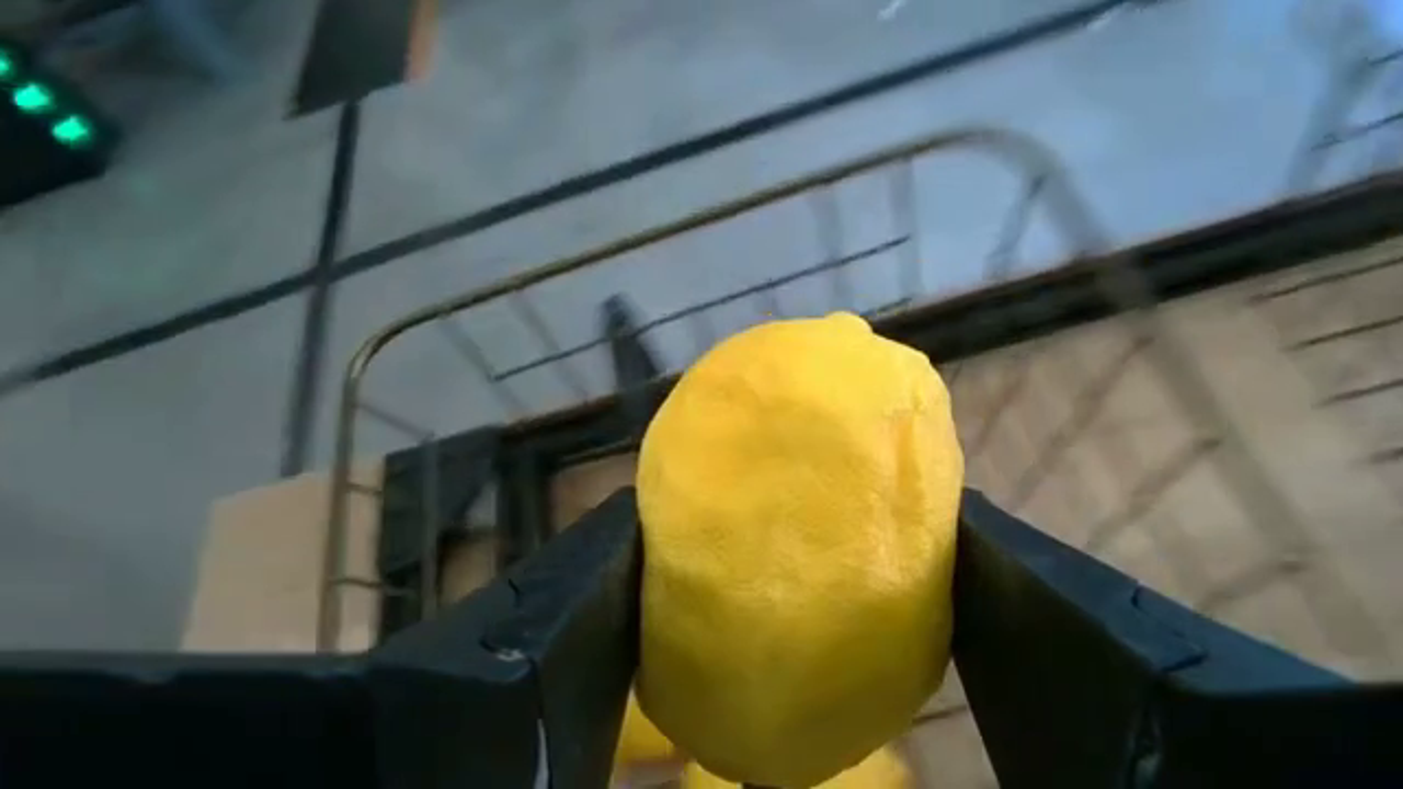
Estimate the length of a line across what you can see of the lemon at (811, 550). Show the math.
True span ≈ 3.8 cm
Endpoints: (645, 550), (952, 550)
Apparent span = 952 - 645 = 307 px
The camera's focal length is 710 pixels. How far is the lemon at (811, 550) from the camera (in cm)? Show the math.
Distance = focal length * true span / apparent span = 710 * 3.8 / 307 = 8.8 cm
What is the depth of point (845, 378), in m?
0.09
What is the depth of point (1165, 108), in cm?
127.8
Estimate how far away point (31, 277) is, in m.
1.97
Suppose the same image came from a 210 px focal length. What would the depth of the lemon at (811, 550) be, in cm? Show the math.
Distance = focal length * true span / apparent span = 210 * 3.8 / 307 = 2.6 cm
